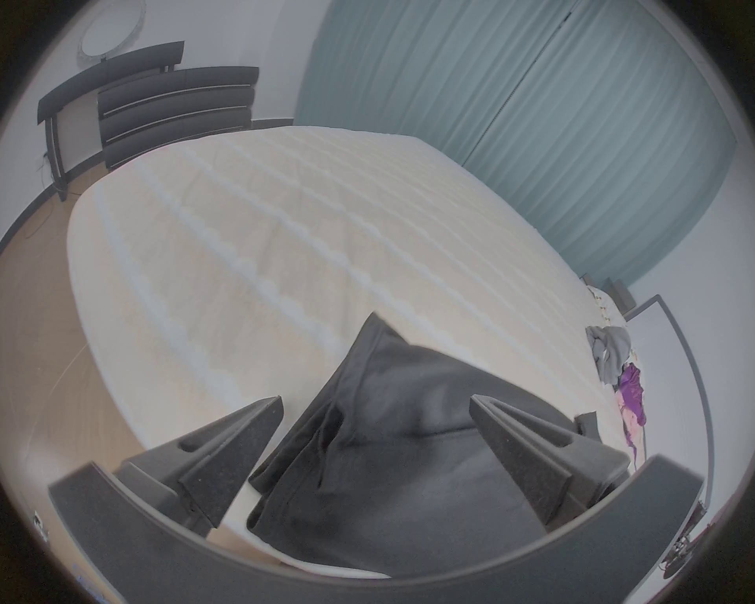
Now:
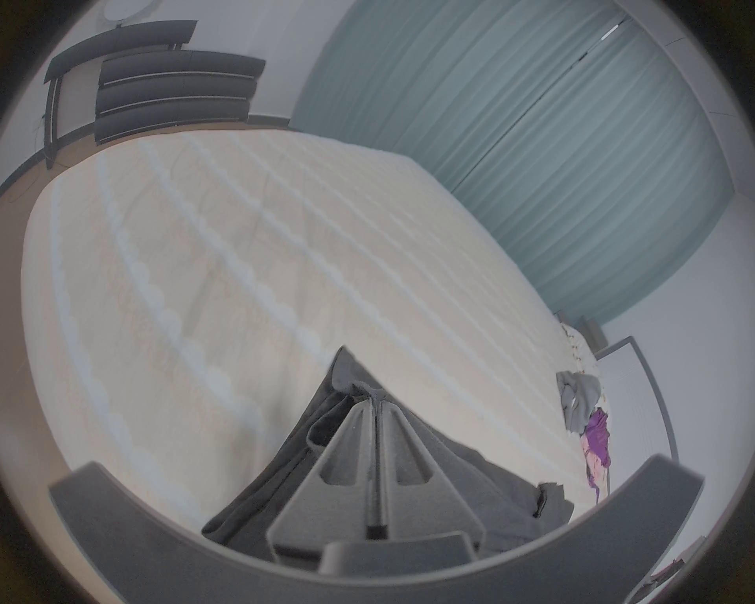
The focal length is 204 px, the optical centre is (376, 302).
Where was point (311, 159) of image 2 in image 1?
[330, 146]
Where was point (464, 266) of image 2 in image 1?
[483, 227]
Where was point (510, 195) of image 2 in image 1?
[521, 161]
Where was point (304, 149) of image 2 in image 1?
[322, 138]
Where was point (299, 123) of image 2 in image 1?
[304, 120]
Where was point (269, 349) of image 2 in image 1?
[331, 282]
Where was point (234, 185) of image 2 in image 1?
[272, 170]
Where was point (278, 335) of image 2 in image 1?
[336, 272]
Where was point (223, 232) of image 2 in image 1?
[275, 204]
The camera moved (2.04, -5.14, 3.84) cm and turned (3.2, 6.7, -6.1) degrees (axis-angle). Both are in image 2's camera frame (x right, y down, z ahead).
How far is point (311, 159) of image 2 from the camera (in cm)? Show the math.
Match in image 1: (330, 146)
Lens distortion: too large to triangulate
Depth ≈ 36.0 cm
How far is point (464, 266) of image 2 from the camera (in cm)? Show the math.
Match in image 1: (483, 227)
Lens distortion: too large to triangulate
Depth ≈ 47.2 cm
